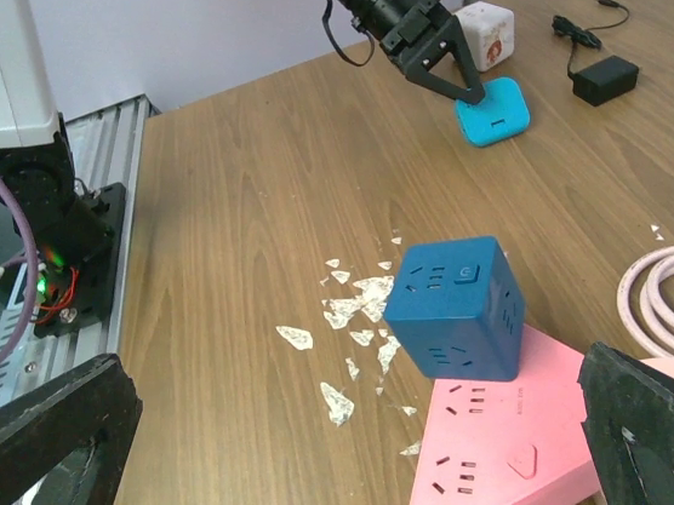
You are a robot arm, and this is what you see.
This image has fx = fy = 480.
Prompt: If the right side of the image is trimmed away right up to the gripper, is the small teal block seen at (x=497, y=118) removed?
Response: yes

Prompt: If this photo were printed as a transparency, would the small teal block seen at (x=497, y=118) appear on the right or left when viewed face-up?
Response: right

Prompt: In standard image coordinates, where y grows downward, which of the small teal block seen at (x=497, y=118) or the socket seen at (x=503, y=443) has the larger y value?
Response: the socket

